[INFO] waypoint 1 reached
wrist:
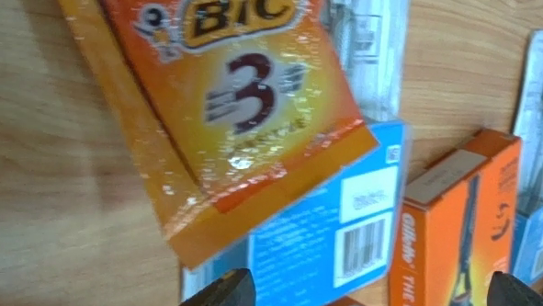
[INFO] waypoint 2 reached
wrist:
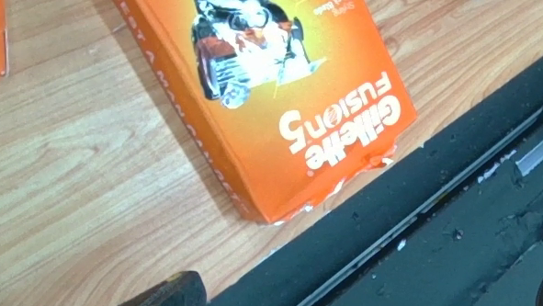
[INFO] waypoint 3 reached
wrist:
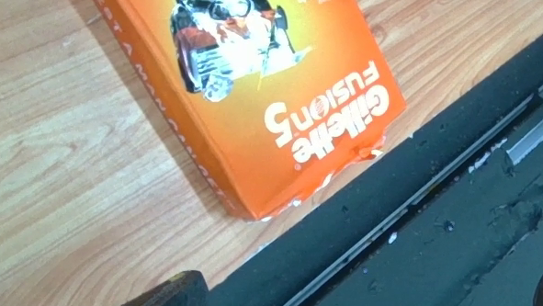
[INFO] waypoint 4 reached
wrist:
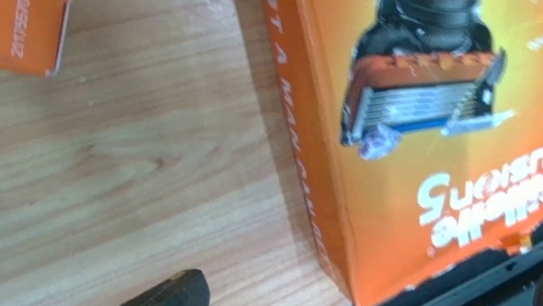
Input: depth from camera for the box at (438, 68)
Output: 0.158 m.
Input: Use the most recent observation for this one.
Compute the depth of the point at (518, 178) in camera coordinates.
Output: 0.189 m.
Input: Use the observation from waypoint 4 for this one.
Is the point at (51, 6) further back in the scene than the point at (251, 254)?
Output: No.
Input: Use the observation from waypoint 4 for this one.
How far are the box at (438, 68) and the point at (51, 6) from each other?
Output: 0.093 m.
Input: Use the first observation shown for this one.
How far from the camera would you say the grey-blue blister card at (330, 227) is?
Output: 0.222 m.
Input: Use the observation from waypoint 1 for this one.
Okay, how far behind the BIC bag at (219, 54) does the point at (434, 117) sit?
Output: 0.141 m.
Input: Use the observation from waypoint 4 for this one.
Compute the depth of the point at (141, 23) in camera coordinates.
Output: 0.150 m.
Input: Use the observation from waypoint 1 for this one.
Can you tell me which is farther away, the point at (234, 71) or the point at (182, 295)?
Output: The point at (182, 295).
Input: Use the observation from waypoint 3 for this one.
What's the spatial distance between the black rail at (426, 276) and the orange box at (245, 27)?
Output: 0.169 m.
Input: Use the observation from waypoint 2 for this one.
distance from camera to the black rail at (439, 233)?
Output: 0.332 m.
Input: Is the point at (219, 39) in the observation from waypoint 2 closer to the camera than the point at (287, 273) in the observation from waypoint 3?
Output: Yes.
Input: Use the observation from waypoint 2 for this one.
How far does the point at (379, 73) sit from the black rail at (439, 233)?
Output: 0.105 m.
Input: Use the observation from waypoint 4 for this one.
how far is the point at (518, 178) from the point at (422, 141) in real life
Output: 0.047 m.
